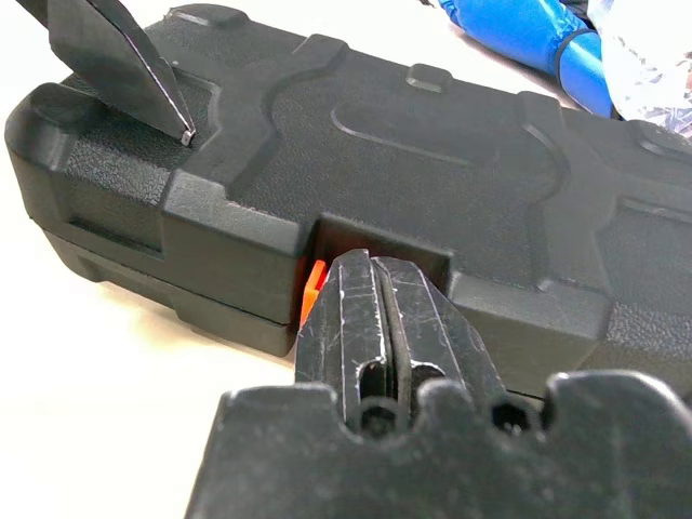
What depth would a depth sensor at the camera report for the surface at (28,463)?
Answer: 11.3 centimeters
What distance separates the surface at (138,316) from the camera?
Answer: 15.1 centimeters
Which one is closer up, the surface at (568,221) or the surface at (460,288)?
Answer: The surface at (460,288)
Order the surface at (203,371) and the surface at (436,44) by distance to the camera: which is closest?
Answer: The surface at (203,371)
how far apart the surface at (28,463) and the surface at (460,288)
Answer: 12.3 centimeters
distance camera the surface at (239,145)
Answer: 12.4 centimeters
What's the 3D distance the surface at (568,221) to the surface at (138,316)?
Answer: 14.5 centimeters
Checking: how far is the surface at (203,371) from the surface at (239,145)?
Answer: 7.3 centimeters
